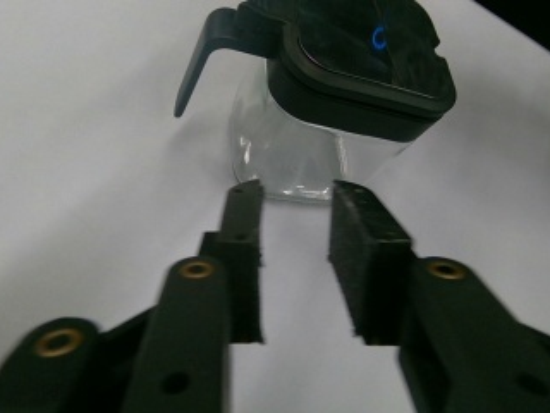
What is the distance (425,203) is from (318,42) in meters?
0.145

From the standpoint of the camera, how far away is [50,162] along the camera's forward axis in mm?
170

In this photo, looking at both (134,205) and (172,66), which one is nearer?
(134,205)

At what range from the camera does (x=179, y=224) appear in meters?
0.178

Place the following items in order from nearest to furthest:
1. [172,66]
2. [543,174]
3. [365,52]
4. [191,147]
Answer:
[365,52] → [191,147] → [172,66] → [543,174]

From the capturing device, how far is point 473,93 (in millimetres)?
313

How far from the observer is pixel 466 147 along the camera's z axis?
27.9 cm

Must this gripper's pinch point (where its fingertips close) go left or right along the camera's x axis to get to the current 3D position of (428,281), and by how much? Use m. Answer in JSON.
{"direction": "right", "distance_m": 0.022}

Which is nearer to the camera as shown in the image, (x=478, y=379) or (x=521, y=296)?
(x=478, y=379)

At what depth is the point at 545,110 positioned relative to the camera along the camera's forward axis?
338 millimetres

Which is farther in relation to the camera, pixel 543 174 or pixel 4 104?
pixel 543 174

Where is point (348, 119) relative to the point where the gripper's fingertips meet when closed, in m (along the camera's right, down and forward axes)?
(0.022, -0.039, 0.028)

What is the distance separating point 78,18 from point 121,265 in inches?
6.13

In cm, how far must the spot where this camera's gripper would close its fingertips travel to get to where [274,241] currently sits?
8.0

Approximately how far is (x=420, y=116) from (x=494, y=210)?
155 mm

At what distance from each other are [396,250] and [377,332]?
0.018 meters

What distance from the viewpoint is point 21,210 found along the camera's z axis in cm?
15.6

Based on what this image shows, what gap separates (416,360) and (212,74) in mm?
205

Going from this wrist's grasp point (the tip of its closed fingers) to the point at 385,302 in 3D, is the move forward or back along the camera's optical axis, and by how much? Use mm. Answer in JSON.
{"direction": "back", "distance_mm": 38}

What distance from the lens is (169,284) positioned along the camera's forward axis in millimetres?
72

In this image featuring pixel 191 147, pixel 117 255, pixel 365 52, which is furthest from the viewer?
pixel 191 147

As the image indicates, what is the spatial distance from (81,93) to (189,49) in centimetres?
7.5

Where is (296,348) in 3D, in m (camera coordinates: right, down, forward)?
(0.010, 0.065, 0.171)

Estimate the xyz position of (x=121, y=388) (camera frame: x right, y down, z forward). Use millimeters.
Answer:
(-28, 33, 66)

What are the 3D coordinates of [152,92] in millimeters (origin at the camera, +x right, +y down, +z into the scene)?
(-70, -65, 208)

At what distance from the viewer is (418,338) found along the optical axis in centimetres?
6.7

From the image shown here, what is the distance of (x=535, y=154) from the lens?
0.997ft
